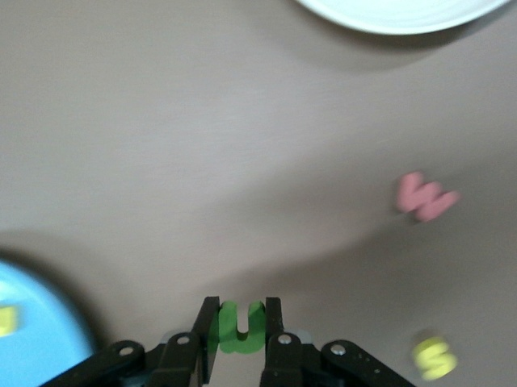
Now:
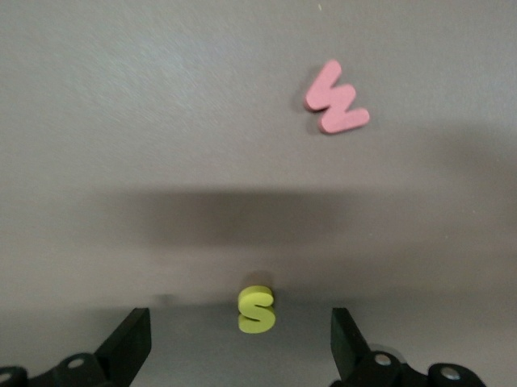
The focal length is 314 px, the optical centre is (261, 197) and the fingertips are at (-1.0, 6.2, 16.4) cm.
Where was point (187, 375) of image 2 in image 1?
out of view
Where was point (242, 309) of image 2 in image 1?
[427, 358]
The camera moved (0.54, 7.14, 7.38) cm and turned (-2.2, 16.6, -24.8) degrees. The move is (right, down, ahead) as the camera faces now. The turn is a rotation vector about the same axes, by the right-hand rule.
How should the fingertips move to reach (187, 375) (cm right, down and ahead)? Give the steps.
In image 1: out of view, so can't triangulate
Depth by eye ≈ 17.8 cm
Right of the camera = (x - centre x) · depth / focal length = (187 - 261) · 17.8 / 314 = -4.2 cm
Down from the camera = (y - centre y) · depth / focal length = (375 - 197) · 17.8 / 314 = 10.1 cm
From the fingertips = (right, down, depth) - fingertips = (-4.2, 10.1, 17.8) - (-1.0, 6.2, 16.4) = (-3.2, 3.9, 1.4) cm
Between the fingers? no
